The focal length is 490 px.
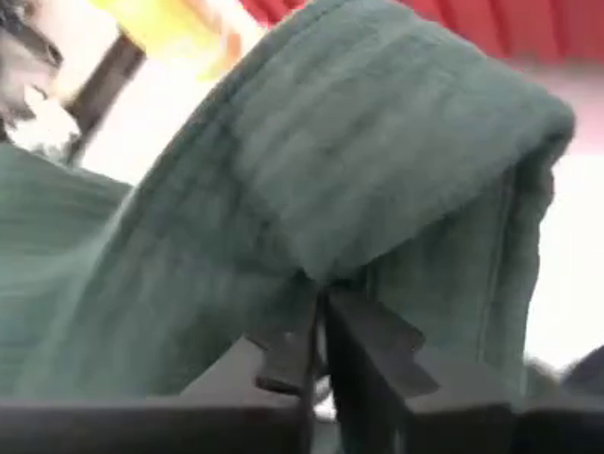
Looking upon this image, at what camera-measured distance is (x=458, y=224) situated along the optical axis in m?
0.110

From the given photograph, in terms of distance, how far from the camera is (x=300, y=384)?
62mm

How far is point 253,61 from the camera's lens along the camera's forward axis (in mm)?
103

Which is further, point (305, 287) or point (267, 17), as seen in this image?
point (267, 17)

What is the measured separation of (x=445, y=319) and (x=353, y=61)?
0.059 metres

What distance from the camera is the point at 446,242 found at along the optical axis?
0.110 m

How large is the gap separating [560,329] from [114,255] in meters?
0.243

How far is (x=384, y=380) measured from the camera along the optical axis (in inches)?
2.53

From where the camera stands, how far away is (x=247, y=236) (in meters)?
0.108

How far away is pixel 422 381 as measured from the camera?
0.063 m

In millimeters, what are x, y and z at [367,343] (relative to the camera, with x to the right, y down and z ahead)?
(9, 17, 74)

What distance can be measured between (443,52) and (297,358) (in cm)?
7.0

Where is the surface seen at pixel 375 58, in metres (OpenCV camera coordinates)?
(0.015, -0.034, 0.101)

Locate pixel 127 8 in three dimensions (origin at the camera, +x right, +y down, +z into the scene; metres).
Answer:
(-0.161, -0.200, 0.437)

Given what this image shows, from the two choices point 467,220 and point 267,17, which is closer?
point 467,220

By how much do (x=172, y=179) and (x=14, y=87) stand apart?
0.553 metres

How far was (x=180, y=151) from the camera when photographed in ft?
0.337

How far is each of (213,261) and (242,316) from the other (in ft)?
0.044

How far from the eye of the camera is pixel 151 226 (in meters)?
0.107

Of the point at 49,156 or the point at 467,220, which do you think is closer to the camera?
the point at 467,220
